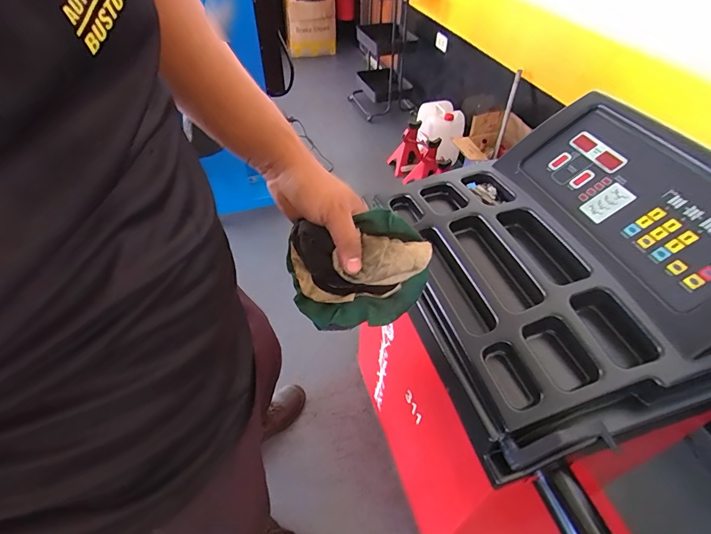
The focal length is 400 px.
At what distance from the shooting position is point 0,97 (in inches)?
5.91

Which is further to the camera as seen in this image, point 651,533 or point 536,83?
point 536,83

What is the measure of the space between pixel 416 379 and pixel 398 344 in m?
0.113

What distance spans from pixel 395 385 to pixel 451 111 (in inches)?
63.53

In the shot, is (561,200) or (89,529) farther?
(561,200)

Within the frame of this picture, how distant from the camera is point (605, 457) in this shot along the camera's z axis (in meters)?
0.949

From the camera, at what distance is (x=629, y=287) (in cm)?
61.7

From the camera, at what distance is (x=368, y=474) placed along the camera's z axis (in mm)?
1176

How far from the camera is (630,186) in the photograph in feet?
2.254

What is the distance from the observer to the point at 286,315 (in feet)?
4.505

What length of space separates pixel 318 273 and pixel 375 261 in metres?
0.073

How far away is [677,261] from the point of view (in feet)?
1.962

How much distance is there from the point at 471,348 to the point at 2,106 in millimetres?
578

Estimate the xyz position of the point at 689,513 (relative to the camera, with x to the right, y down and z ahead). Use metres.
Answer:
(1.032, 0.760, 1.225)

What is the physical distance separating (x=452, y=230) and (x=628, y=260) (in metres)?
0.285

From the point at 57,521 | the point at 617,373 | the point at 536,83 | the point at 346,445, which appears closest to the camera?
the point at 57,521

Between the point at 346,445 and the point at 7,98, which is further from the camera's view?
the point at 346,445

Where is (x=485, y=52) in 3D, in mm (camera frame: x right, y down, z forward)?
(644, -1065, 1967)

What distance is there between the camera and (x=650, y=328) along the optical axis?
0.582 m

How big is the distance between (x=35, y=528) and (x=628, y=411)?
2.226ft

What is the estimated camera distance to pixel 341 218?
0.367 meters

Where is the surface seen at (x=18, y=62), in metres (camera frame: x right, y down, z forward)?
(-0.131, -0.079, 0.153)

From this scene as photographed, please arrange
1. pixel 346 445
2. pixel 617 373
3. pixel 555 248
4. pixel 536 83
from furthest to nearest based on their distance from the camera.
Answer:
pixel 536 83 > pixel 346 445 > pixel 555 248 > pixel 617 373
